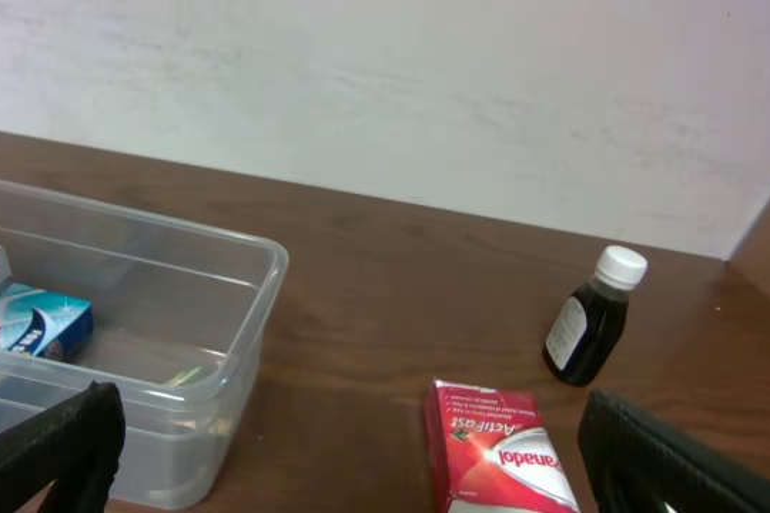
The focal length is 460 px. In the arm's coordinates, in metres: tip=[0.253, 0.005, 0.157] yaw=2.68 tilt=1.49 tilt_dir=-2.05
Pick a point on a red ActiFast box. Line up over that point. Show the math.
Red ActiFast box: at (495, 468)
Going straight down, the gripper lands: below the image
Error right in the image ≈ 0.095 m
Error up in the image ≈ 0.096 m
Image right, in the arm's axes = (cos(yaw), sin(yaw)) = (cos(2.68), sin(2.68)) = (-0.895, 0.445)
Image up, in the arm's axes = (-sin(yaw), cos(yaw)) = (-0.445, -0.895)
Move = error right * image right + error up * image up = 0.095 * (-0.895, 0.445) + 0.096 * (-0.445, -0.895) = (-0.128, -0.044) m
New position = tip + move = (0.253, 0.005) + (-0.128, -0.044) = (0.125, -0.039) m
Distance to move = sqrt((-0.128)^2 + (-0.044)^2) = 0.135 m
Lined up to begin with (within 0.02 m)? 0.135 >= 0.02, so no
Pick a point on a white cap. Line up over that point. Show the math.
White cap: at (622, 264)
Going straight down, the gripper lands: below the image
Error right in the image ≈ 0.202 m
Error up in the image ≈ 0.216 m
Image right, in the arm's axes = (cos(yaw), sin(yaw)) = (cos(2.68), sin(2.68)) = (-0.895, 0.445)
Image up, in the arm's axes = (-sin(yaw), cos(yaw)) = (-0.445, -0.895)
Move = error right * image right + error up * image up = 0.202 * (-0.895, 0.445) + 0.216 * (-0.445, -0.895) = (-0.277, -0.103) m
New position = tip + move = (0.253, 0.005) + (-0.277, -0.103) = (-0.024, -0.098) m
Distance to move = sqrt((-0.277)^2 + (-0.103)^2) = 0.296 m
Lined up to begin with (within 0.02 m)? 0.296 >= 0.02, so no
